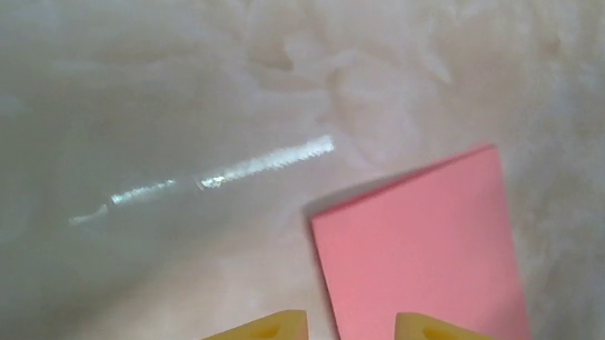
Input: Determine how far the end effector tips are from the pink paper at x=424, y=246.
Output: 72 mm
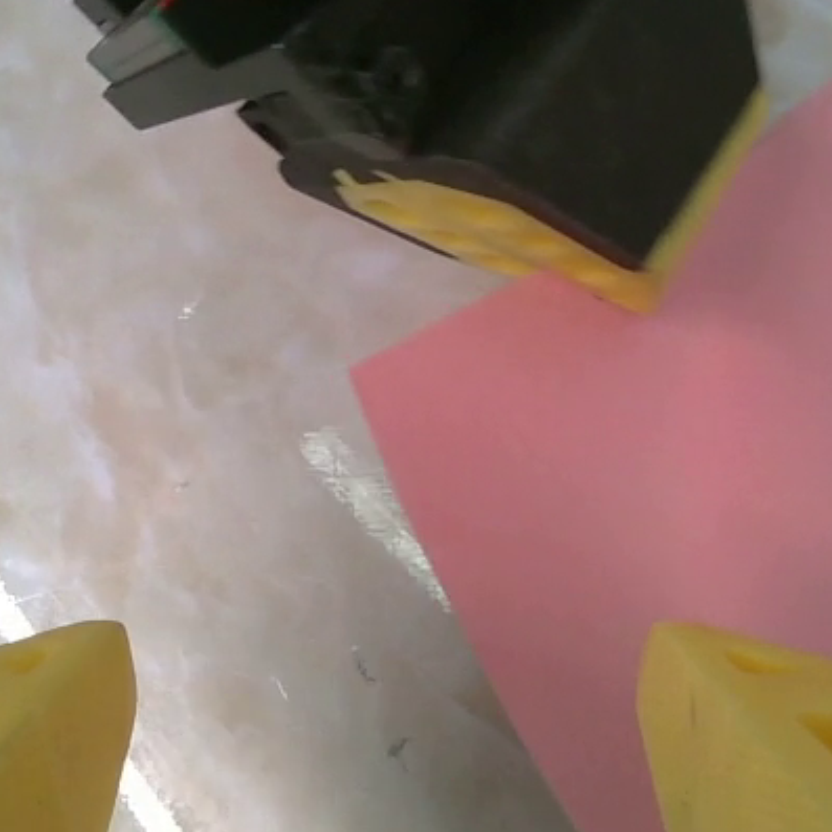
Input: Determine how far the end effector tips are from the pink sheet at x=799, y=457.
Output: 101 mm
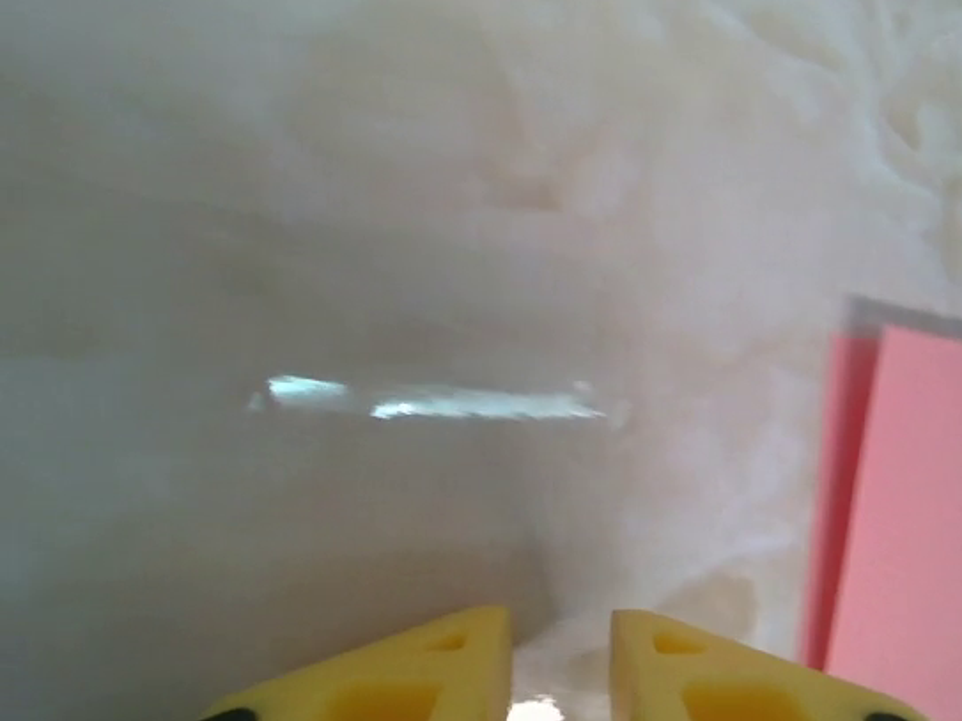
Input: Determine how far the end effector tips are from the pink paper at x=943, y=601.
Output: 107 mm
